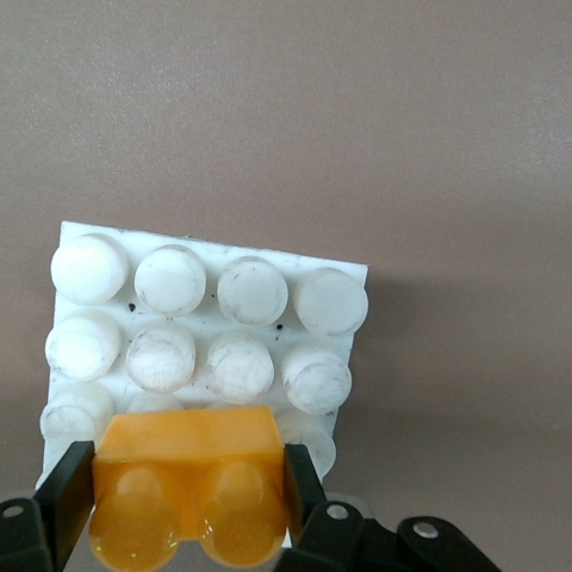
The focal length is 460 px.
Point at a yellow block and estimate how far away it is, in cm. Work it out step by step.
Position in the image: (188, 482)
Edge pixels: (185, 410), (190, 539)
Span in the image = sqrt((190 - 185)^2 + (539 - 410)^2) = 129 px
Actual span: about 4.3 cm
Distance = focal length * actual span / span in the image = 460 * 4.3 / 129 = 15.3 cm
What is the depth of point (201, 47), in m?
0.18
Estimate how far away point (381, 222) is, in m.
0.20
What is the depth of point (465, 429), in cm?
21.8
